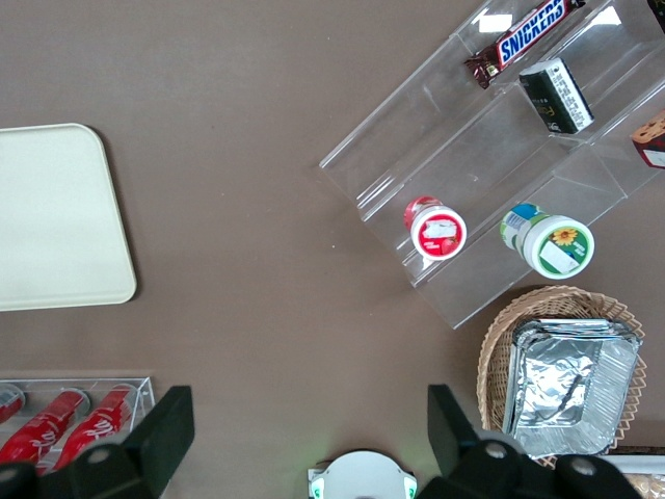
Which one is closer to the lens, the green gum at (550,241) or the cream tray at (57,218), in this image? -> It's the green gum.
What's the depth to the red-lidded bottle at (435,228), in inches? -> Depth: 15.9 in.
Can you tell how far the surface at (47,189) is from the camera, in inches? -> 22.4 in, roughly.
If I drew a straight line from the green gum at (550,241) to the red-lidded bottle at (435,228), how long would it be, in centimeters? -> Best guess: 10.5 cm.
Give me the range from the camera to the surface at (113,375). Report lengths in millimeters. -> Approximately 665 mm.
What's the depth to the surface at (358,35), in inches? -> The camera is 19.9 in from the surface at (358,35).
